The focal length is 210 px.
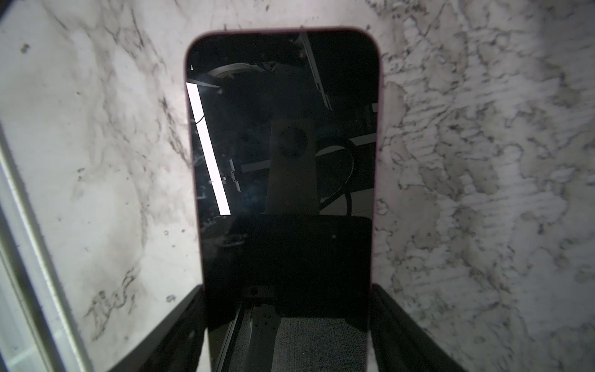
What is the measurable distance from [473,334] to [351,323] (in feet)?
0.193

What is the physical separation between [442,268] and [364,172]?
0.056 meters

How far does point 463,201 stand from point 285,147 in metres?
0.081

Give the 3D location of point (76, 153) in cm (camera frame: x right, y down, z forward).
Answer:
(-9.2, -1.0, 8.9)

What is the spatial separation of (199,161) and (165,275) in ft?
0.174

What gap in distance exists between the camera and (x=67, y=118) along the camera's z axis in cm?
8.8

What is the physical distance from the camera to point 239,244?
94 mm

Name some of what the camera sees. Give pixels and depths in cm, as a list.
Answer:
- phone (282, 161): 8.9 cm

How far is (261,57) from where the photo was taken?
0.274 feet

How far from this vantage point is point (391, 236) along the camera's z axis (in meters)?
0.093

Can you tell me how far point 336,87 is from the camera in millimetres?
85

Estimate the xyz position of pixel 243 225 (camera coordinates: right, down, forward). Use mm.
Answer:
(-21, 19, 93)

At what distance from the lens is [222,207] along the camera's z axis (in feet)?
0.301

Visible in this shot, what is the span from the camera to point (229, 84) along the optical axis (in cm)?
8.5

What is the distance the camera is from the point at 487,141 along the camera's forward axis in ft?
0.285
